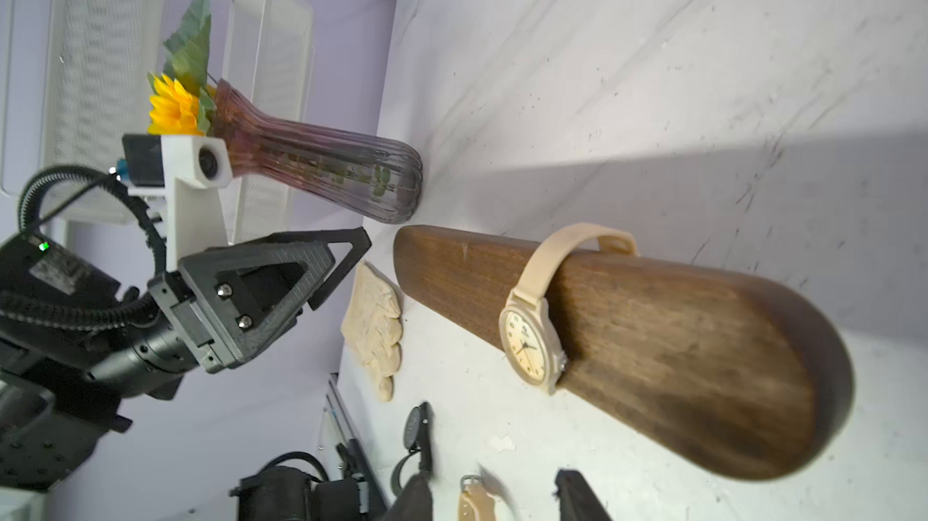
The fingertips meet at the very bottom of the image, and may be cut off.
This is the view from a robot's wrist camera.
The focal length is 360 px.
How far apart sideways are the gripper tips and the cream watch located at (538, 359), and in what direction? Tell me briefly.
16 millimeters right or so.
Give the along-axis distance from the fingertip plane to the cream watch located at (538, 359). Tell me briefly.
46 millimeters along the approach axis.
